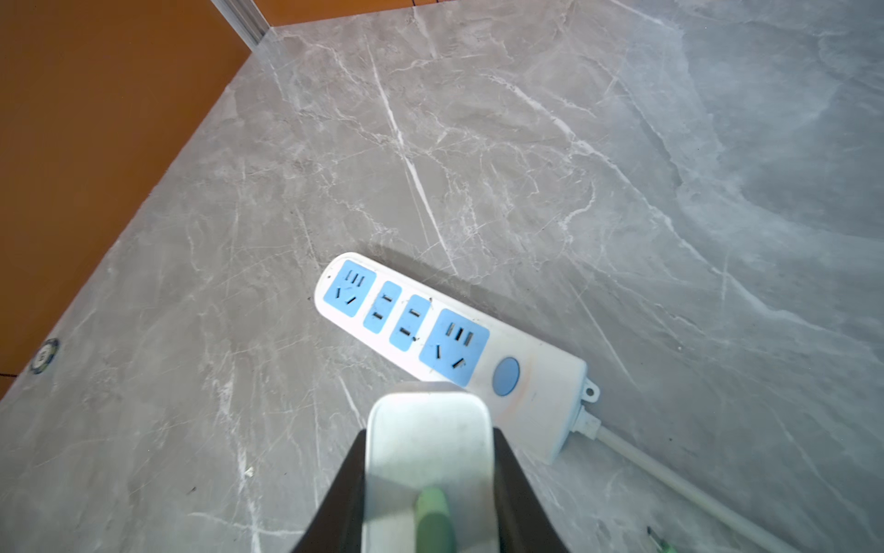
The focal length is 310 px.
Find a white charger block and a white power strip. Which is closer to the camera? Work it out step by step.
White charger block: at (428, 460), depth ~ 7.4 cm
White power strip: at (431, 335), depth ~ 19.1 cm
Depths: 7.4 < 19.1
Closer to the camera: white charger block
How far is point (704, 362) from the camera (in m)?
0.165
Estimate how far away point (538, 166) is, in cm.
24.8
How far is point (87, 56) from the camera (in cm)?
41.0
